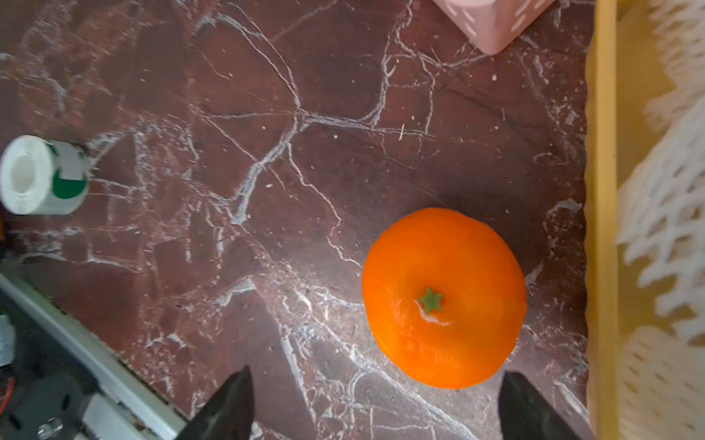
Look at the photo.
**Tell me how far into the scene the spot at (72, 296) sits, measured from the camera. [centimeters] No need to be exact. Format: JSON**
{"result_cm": 30}

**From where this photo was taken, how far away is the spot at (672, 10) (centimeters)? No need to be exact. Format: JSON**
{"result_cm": 12}

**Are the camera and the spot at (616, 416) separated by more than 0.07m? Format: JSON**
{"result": true}

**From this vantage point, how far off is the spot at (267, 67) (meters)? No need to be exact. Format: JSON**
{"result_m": 0.24}

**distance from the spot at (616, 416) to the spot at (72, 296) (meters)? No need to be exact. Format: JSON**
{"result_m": 0.35}

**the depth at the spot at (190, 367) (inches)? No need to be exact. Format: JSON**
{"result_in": 10}

